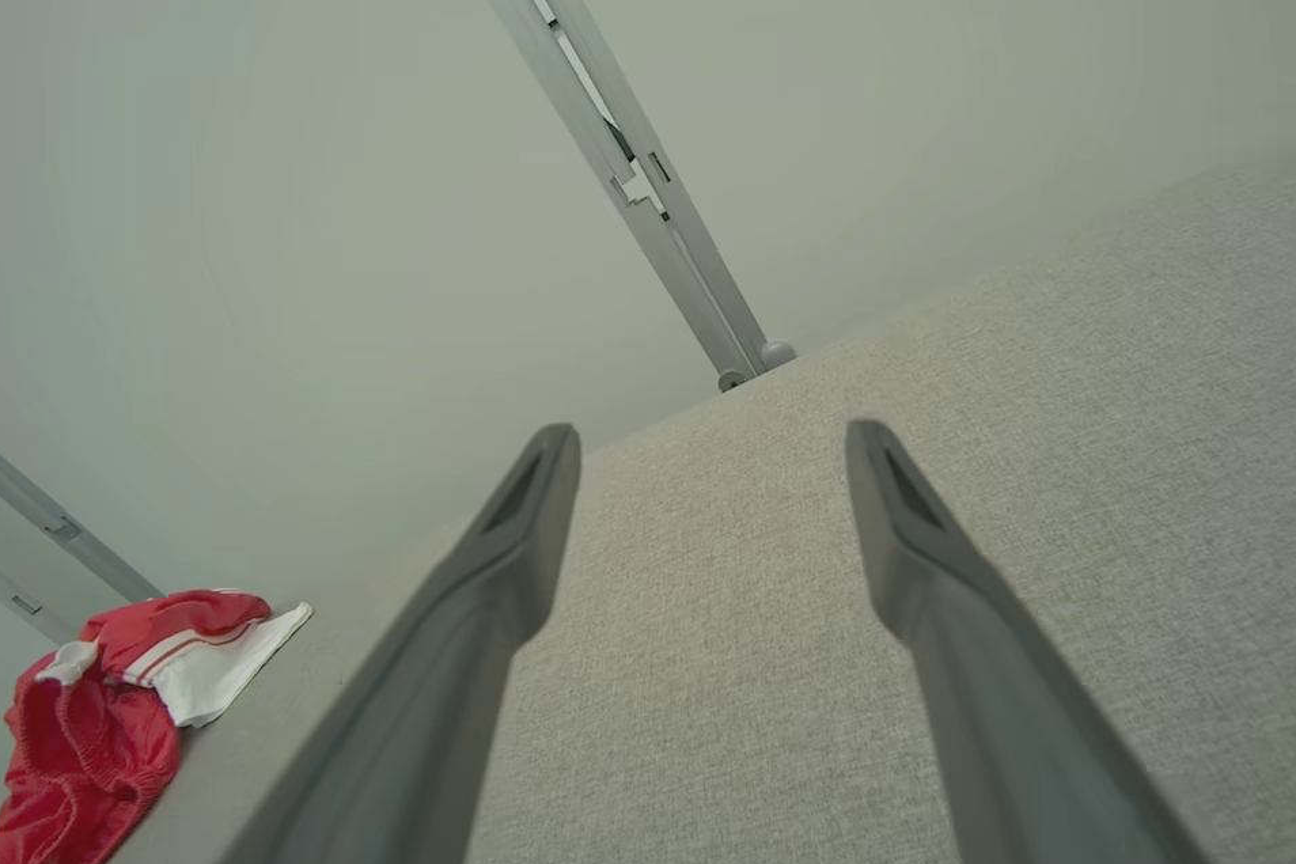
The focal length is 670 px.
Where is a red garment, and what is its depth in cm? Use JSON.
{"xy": [88, 722], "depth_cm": 44.3}
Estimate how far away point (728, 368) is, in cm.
83.6
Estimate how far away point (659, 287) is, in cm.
78.6
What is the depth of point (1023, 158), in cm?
70.3
